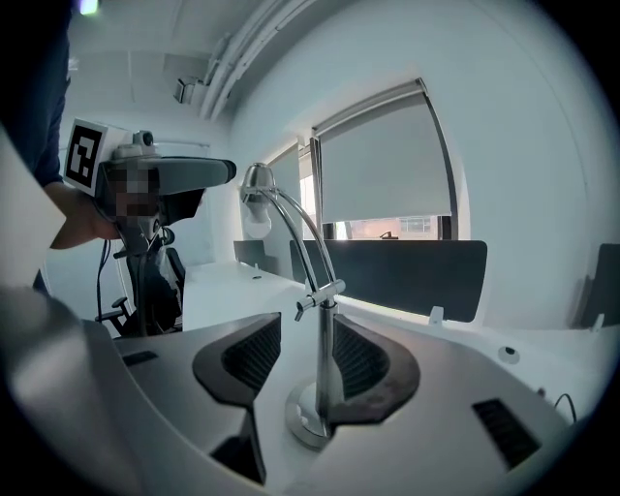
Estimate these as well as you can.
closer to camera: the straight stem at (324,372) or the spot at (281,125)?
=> The straight stem at (324,372).
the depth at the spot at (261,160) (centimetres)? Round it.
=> About 124 centimetres.
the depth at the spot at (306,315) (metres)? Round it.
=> About 0.51 metres.
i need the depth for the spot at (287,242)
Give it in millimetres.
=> About 1157 millimetres.
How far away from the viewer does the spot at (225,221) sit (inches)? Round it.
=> About 71 inches.
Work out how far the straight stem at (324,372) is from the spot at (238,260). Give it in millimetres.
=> About 1660 millimetres.
